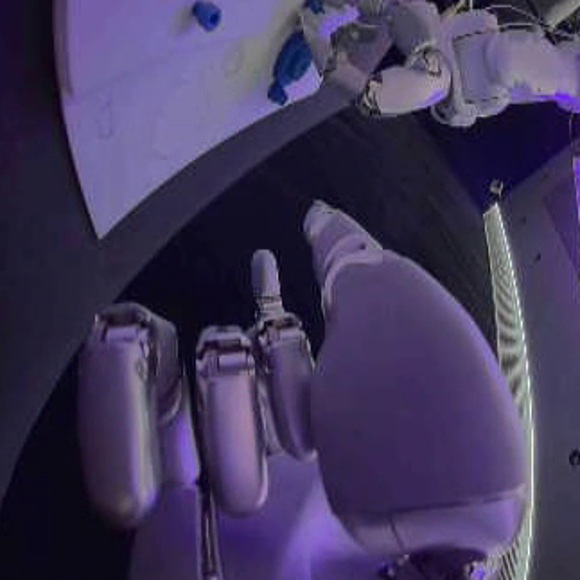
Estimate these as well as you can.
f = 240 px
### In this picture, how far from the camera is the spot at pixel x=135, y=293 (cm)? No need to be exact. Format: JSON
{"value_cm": 30}

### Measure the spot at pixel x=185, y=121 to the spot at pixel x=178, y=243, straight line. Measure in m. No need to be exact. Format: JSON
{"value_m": 0.18}

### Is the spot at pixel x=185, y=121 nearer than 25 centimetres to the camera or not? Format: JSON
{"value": true}

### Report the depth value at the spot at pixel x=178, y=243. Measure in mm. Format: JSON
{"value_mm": 345}

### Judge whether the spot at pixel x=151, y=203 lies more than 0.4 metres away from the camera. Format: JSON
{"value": false}

